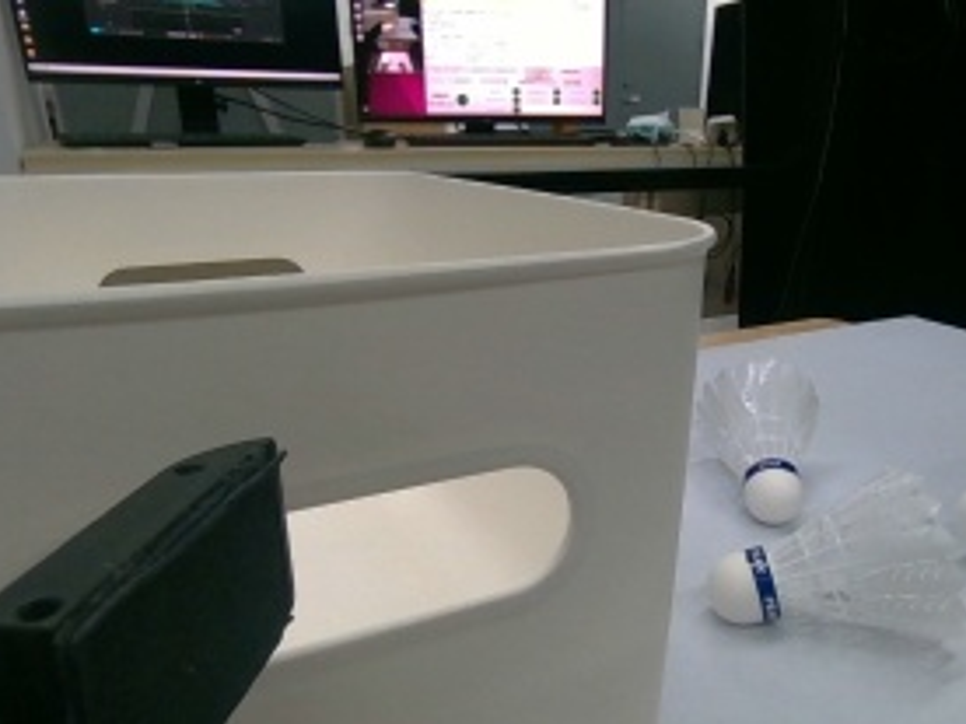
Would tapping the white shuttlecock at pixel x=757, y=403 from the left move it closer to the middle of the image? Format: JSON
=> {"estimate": "no"}
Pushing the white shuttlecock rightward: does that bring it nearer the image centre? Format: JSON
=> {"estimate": "no"}
